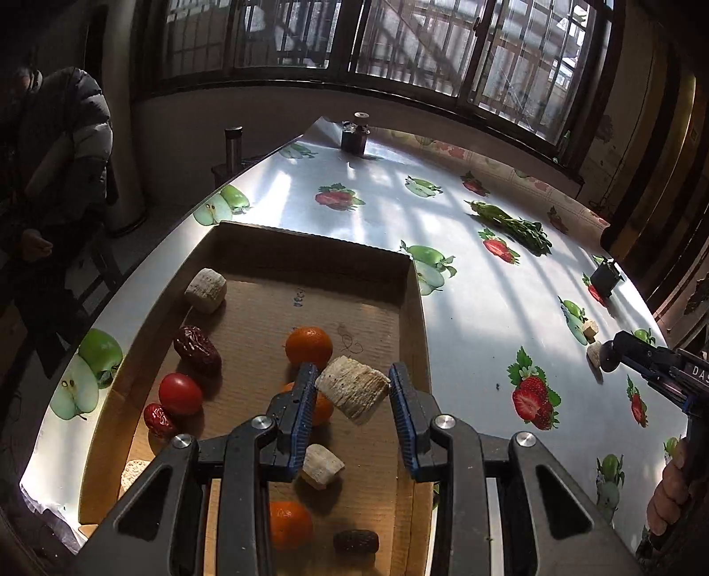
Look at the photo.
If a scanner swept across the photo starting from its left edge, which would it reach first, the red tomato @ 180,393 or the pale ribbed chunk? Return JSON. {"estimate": "the red tomato"}
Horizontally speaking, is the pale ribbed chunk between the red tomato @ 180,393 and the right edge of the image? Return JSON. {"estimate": "yes"}
